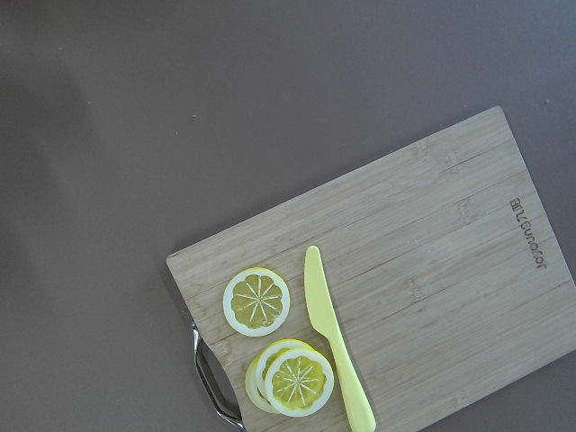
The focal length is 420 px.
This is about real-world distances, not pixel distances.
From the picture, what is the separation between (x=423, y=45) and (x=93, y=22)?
297 mm

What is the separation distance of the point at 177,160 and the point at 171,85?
0.220ft

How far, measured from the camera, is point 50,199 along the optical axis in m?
0.36

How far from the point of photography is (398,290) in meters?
0.37

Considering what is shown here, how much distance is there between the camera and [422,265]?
373 millimetres

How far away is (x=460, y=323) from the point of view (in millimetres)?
376

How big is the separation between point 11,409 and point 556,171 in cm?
53.8

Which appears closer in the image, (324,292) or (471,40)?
(324,292)

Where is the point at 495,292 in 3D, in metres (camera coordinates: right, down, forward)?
(0.187, 0.066, 0.378)

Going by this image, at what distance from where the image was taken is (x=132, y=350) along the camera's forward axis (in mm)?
366

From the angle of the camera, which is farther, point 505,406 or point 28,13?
point 505,406

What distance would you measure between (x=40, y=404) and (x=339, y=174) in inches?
13.00

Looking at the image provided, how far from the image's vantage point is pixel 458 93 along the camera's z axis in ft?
1.28

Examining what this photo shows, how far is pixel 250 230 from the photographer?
36.1 centimetres

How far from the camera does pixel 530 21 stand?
15.58 inches

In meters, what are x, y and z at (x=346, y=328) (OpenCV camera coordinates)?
(0.051, 0.096, 0.368)

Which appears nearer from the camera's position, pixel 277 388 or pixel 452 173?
pixel 277 388

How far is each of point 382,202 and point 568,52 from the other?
23.7 centimetres

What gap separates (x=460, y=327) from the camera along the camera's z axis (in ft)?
1.24

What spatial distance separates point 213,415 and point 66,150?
26.6 centimetres

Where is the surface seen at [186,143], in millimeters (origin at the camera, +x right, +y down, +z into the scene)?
(-90, -66, 371)
